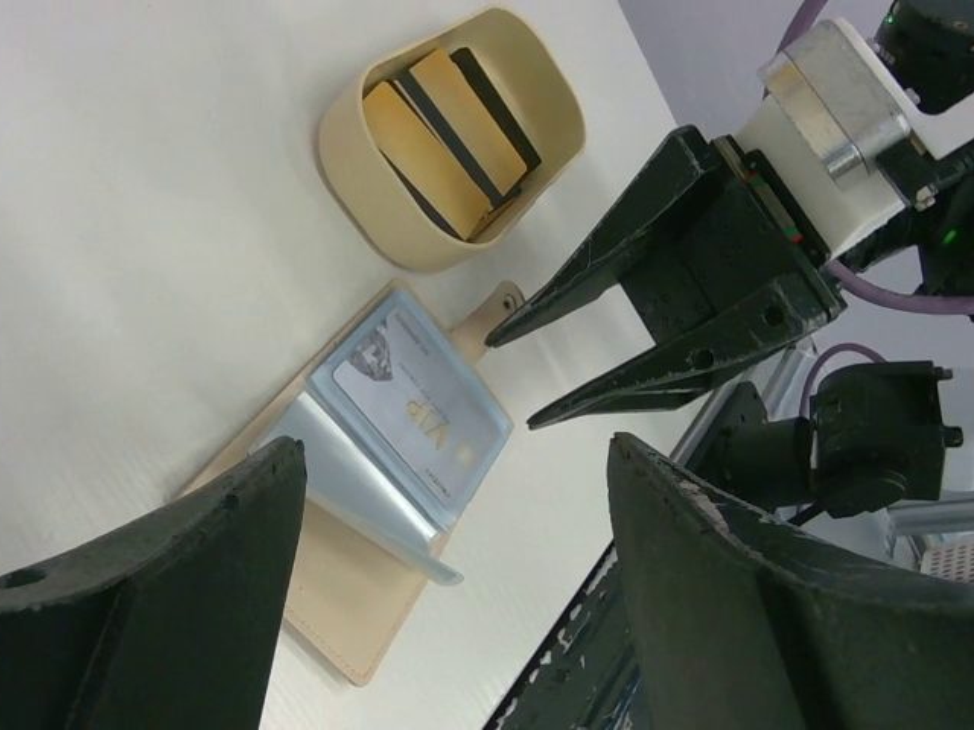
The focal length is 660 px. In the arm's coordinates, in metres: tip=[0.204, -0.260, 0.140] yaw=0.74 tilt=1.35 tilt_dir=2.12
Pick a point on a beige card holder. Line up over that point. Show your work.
Beige card holder: pixel (355, 586)
Going straight down, the gripper lands at: (223, 524)
Offset right in the image ≈ 0.055 m
Offset up in the image ≈ -0.019 m
Image right, in the arm's axes = (cos(yaw), sin(yaw)) = (cos(0.74), sin(0.74)) = (0.738, 0.674)
Image up, in the arm's axes = (-sin(yaw), cos(yaw)) = (-0.674, 0.738)
Move = offset right · image right + offset up · image up = 0.055 · (0.738, 0.674) + (-0.019) · (-0.674, 0.738) = (0.053, 0.023) m
Goal = tip + move = (0.204, -0.260) + (0.053, 0.023) = (0.257, -0.237) m
Distance to move = √(0.053² + 0.023²) = 0.058 m
Lined up already (within 0.02 m)? 0.058 ≥ 0.02, so no
